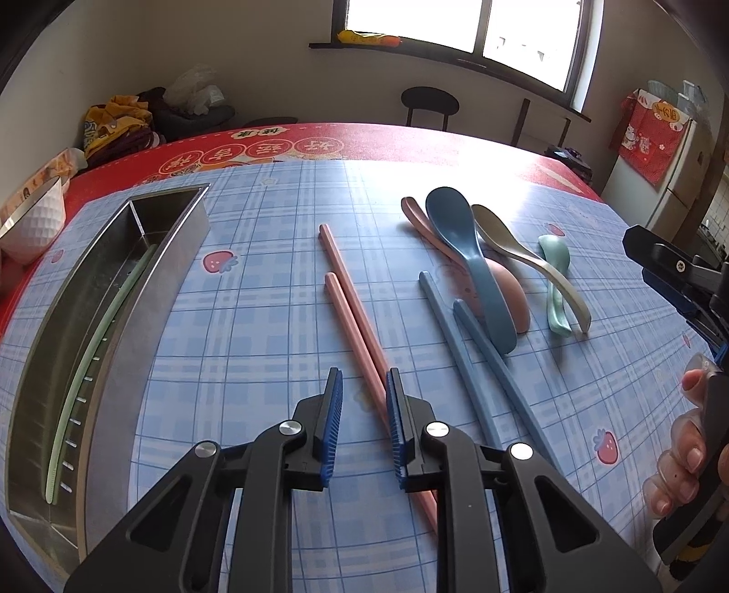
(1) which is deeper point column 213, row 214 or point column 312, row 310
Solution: Point column 213, row 214 is the farther one.
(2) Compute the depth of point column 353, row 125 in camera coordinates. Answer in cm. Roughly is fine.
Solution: That's 44 centimeters.
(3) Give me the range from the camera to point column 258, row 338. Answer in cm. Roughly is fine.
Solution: It's about 15 centimeters away.
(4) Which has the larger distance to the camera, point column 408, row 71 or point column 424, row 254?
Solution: Point column 408, row 71.
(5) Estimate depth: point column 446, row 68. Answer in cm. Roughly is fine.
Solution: Depth: 85 centimeters.
